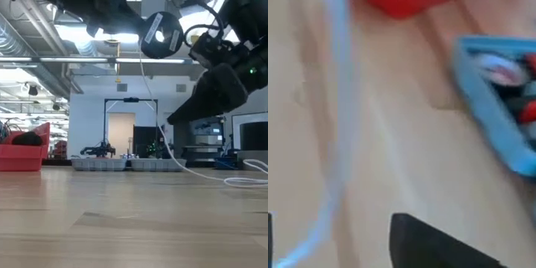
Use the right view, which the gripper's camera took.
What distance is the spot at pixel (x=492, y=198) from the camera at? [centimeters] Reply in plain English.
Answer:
The distance between the lens and the spot at pixel (x=492, y=198) is 24.9 centimeters.
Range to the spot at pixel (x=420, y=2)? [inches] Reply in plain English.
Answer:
The spot at pixel (x=420, y=2) is at a depth of 14.1 inches.
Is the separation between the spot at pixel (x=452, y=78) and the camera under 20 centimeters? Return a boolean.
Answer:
false
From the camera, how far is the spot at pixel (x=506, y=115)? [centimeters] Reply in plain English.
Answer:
The spot at pixel (x=506, y=115) appears at a camera distance of 26.8 centimeters.
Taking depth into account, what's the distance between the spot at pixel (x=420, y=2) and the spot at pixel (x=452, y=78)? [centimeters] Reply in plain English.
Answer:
The vector from the spot at pixel (x=420, y=2) to the spot at pixel (x=452, y=78) has a length of 8.1 centimeters.
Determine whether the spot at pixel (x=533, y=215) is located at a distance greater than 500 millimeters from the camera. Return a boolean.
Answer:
false
